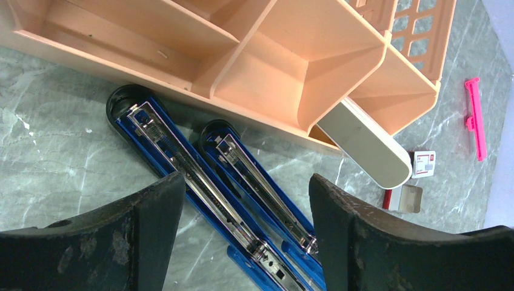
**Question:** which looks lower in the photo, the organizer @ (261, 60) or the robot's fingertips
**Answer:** the robot's fingertips

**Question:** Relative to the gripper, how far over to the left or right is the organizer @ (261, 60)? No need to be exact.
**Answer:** 1 cm right

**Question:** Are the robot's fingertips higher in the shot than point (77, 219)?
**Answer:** yes

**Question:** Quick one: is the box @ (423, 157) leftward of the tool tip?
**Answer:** no

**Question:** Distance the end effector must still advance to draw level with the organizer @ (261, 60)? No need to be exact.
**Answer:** approx. 8 cm

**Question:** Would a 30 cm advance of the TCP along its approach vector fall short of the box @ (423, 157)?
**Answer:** no

